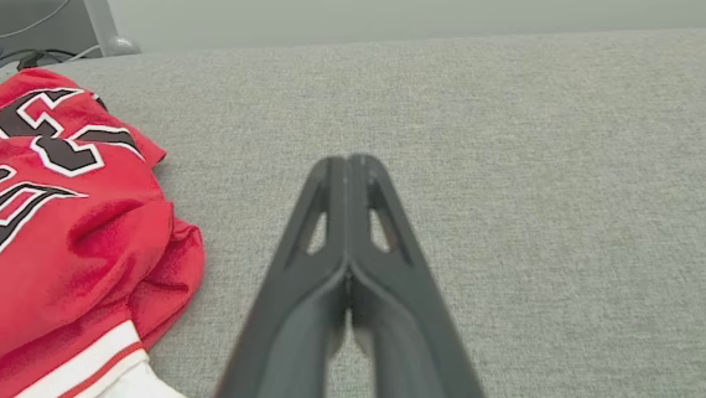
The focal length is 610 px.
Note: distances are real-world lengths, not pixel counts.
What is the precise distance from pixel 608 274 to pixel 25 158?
0.274 metres

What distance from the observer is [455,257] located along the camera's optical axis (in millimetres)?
283

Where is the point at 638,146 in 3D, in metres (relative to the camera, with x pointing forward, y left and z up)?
(0.332, -0.154, 0.029)

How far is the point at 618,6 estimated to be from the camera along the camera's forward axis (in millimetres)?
667

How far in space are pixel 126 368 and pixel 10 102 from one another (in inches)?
6.87

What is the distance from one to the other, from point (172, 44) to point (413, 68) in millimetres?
421

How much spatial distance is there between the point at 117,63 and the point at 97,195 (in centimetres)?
24.0

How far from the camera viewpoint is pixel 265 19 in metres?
0.694

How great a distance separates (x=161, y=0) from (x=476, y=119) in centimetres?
48.0

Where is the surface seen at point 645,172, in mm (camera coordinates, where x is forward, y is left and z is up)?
(317, -150, 14)

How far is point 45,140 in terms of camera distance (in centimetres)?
29.0

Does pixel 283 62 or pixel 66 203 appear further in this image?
pixel 283 62

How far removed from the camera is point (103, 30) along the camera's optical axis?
2.323 ft

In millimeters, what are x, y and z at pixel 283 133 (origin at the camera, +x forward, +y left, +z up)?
(358, 42, 40)

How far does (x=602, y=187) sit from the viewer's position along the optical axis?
0.310 m

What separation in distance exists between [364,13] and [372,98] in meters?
0.337

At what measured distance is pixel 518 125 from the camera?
0.351 m

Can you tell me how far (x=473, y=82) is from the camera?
1.285ft

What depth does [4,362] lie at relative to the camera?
0.229 metres
